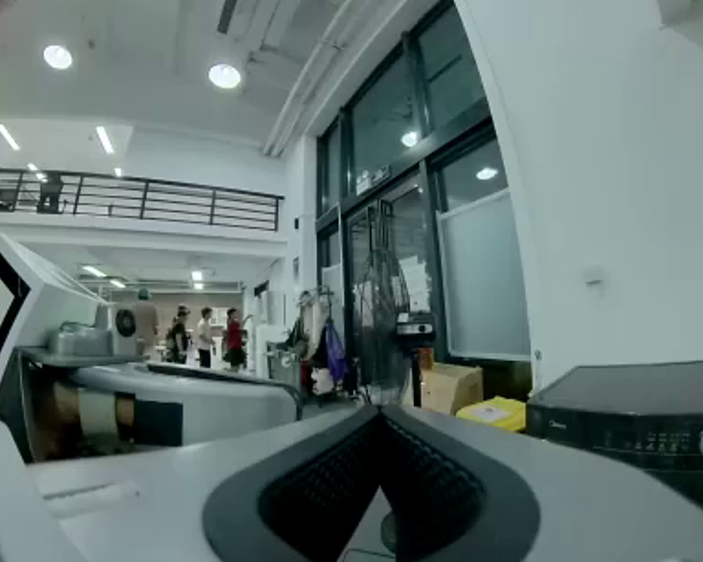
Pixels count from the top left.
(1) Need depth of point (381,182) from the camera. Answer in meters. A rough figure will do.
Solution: 3.0m
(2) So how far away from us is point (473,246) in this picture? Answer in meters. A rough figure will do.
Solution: 2.1m
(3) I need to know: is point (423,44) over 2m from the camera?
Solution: Yes
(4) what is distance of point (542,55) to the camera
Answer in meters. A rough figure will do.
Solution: 1.1m
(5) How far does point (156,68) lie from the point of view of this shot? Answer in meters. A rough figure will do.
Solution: 3.6m
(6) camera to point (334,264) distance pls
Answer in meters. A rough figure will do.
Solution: 4.2m
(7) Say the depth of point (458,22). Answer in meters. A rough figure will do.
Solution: 2.1m
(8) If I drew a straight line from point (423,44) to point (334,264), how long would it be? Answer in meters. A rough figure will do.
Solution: 3.2m
